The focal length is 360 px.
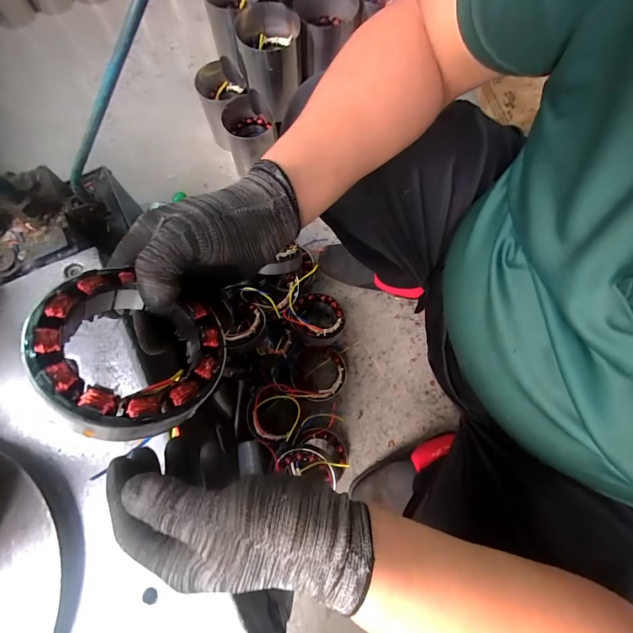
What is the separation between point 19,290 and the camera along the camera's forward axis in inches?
14.95

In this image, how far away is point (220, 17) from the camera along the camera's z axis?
28.37 inches

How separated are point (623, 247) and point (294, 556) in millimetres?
264

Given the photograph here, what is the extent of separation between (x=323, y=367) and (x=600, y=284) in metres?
0.61

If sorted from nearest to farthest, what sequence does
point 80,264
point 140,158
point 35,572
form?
point 35,572, point 80,264, point 140,158

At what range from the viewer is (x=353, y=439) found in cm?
76.7

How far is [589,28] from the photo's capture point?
208 millimetres

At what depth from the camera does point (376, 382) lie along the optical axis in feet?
2.62

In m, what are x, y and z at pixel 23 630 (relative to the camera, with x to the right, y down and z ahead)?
(-0.244, 0.261, 0.299)

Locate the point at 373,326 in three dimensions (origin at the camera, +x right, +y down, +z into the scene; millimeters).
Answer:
(133, 22, 836)

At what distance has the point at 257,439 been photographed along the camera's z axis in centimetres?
69.6

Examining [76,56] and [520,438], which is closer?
[520,438]

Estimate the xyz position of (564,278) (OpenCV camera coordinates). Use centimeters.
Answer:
(17.1, -2.6, 24.7)

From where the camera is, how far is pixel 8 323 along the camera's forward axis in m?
0.37

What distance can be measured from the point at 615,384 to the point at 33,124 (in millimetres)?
1386

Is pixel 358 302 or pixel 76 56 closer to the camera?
pixel 358 302

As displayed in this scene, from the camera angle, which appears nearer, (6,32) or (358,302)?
(358,302)

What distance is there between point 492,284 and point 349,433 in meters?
0.54

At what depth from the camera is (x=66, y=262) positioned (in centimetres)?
39.5

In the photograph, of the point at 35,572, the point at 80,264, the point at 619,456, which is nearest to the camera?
the point at 619,456

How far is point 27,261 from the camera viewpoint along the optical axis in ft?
1.60

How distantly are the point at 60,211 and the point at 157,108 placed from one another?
2.092 feet

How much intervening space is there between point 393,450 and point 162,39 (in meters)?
1.29
